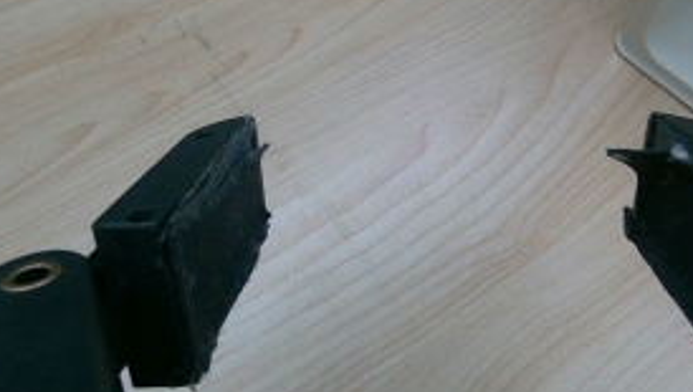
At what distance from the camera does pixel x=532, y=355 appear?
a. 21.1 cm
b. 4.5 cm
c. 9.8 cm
a
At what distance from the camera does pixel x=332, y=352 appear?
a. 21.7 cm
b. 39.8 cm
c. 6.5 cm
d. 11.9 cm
a
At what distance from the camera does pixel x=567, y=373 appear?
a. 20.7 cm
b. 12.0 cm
a
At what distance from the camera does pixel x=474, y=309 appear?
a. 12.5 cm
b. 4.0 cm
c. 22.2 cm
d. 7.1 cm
c
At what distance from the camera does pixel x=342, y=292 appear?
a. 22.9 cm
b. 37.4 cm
a
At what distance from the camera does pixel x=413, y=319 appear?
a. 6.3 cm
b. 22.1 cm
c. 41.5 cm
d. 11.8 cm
b
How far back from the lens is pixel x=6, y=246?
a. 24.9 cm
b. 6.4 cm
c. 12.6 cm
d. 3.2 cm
a
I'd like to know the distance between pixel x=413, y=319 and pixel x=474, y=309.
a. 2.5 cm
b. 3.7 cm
a
